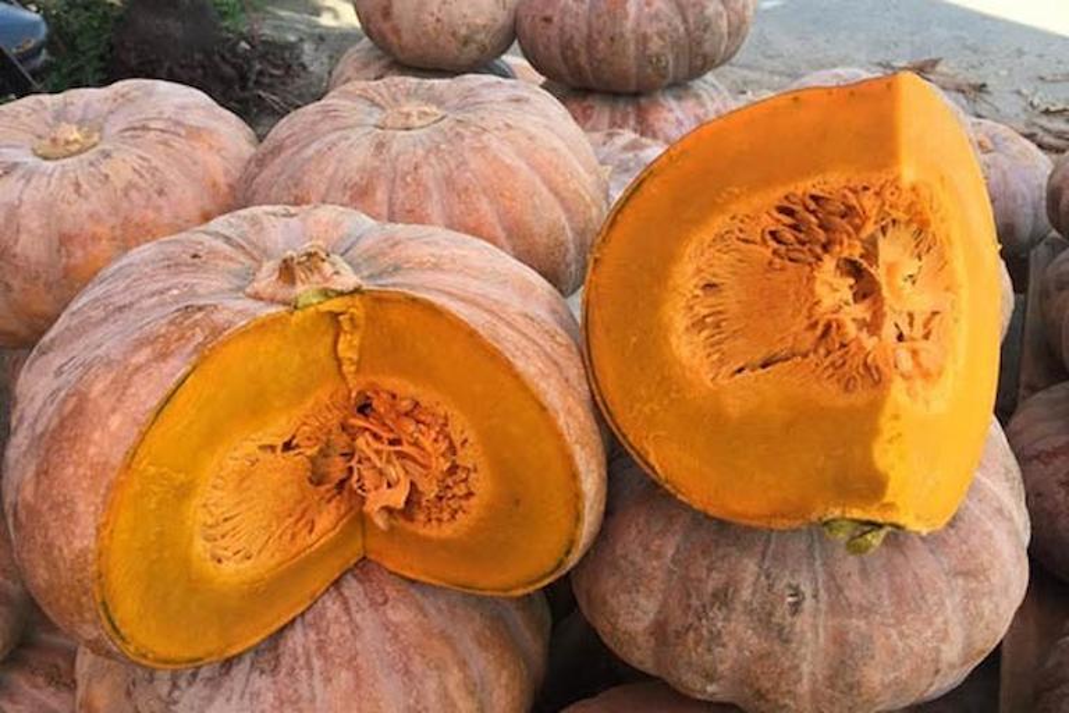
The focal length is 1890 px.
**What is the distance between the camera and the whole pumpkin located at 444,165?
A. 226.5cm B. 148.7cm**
B.

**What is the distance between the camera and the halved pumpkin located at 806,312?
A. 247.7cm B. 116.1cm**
B.

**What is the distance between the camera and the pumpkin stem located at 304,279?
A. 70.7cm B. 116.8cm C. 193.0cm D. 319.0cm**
B.

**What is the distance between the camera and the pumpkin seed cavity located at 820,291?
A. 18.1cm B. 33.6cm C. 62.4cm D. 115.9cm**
D.

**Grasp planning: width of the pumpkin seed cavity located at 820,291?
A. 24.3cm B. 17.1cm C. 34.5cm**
B.

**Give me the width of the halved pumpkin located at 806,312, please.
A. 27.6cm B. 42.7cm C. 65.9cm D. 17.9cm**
A.

